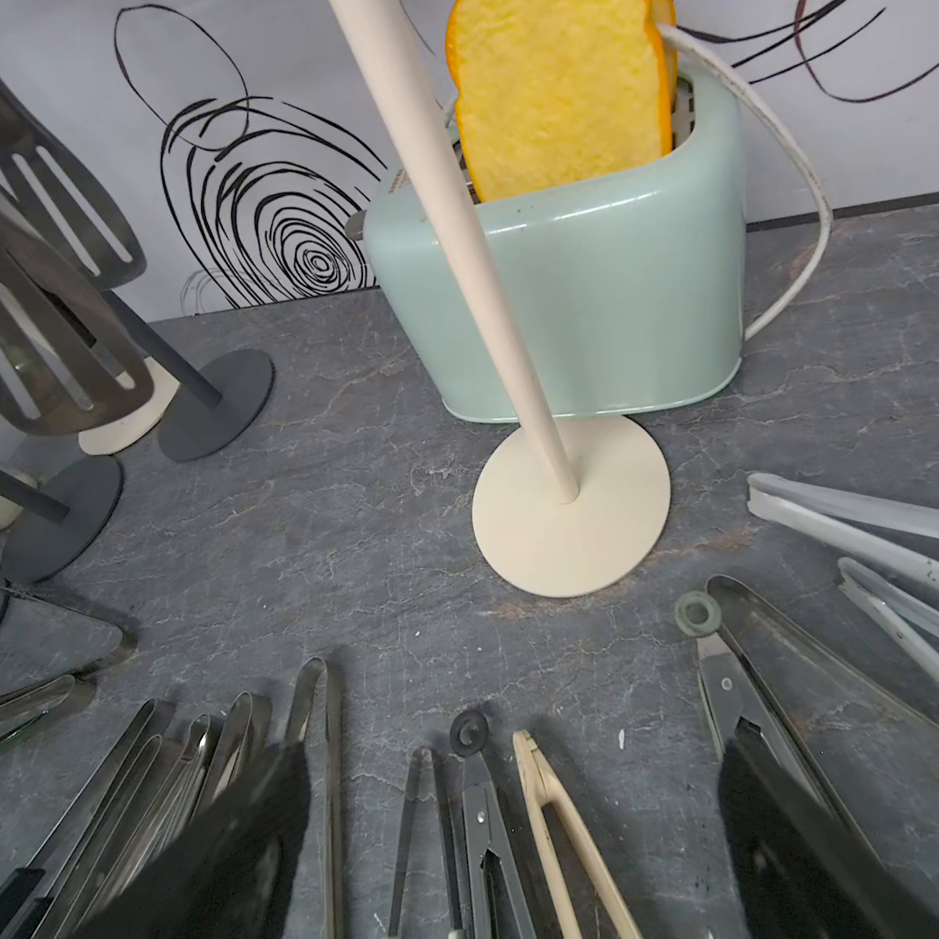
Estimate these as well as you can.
> From the camera, which is not to the left of the other, the pale green toaster at pixel (617, 252) or the pole at pixel (393, 73)?
the pale green toaster
> If this photo were mirrored top-to-bottom, would the pole at pixel (393, 73) appear on the left or right of the pale green toaster at pixel (617, 252)?
left
> If the pole at pixel (393, 73) were picked up and set down right beside the pale green toaster at pixel (617, 252), would it have moved mostly away from the camera or toward the camera?
away from the camera
